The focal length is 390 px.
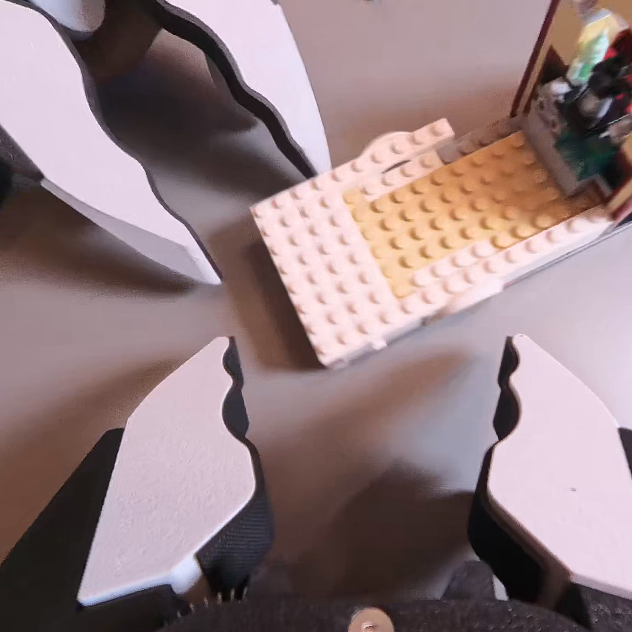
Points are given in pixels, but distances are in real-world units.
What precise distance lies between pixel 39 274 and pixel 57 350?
3.6 cm

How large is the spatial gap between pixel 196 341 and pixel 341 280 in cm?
6.9

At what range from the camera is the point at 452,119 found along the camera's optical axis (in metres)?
0.175

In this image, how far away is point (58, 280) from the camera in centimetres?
18.9

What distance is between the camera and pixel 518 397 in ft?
0.287

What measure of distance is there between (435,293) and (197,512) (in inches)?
3.84

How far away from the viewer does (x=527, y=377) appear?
94 millimetres

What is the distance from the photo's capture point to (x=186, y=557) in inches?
2.42

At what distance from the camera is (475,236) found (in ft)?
0.441

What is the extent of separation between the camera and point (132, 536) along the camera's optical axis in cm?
6.6

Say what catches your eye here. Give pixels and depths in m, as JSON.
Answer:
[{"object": "truck", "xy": [450, 214], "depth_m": 0.139}]

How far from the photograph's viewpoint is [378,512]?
0.446ft

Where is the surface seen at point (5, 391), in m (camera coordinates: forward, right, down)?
(0.178, -0.123, 0.033)

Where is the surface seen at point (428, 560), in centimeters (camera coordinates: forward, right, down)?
(12.8, 4.2, 8.9)

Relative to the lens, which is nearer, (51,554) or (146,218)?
(51,554)

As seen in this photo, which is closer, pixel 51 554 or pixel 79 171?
pixel 51 554

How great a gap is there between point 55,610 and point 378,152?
0.492 feet
